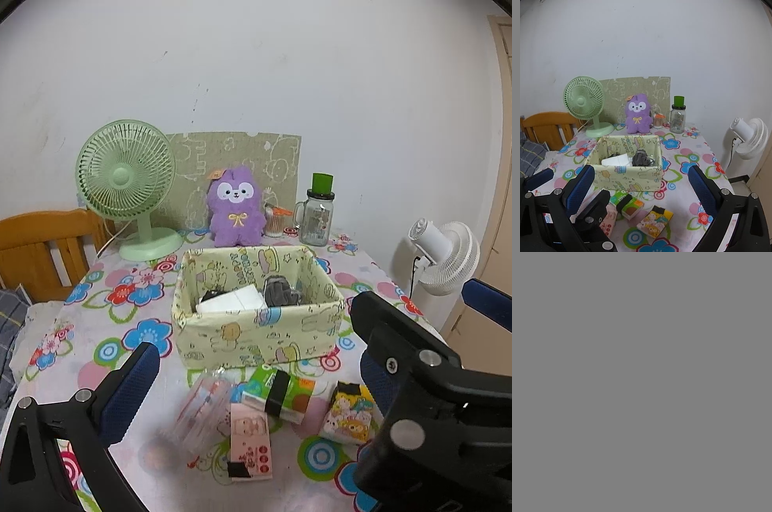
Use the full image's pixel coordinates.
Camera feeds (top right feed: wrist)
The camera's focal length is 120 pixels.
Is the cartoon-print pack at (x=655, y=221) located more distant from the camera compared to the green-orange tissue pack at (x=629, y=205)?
No.
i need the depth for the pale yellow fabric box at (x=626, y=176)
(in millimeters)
Approx. 265 millimeters.
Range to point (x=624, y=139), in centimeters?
Approx. 39.1 centimeters.
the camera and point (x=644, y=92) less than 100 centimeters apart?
Yes.
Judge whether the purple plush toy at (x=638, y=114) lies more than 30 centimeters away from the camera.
Yes.
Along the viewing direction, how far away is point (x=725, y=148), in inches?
Approx. 31.2 inches.
